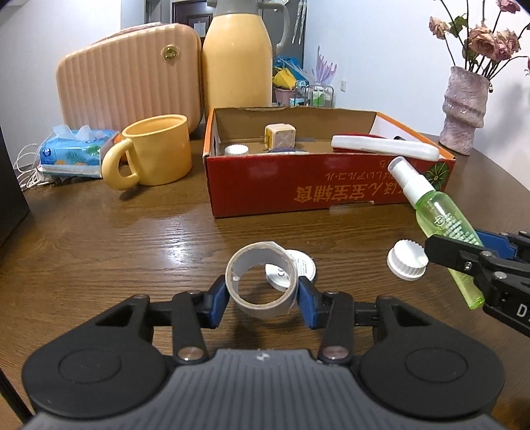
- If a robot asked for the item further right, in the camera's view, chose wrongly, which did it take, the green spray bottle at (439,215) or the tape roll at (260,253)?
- the tape roll
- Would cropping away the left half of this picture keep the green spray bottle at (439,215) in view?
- yes
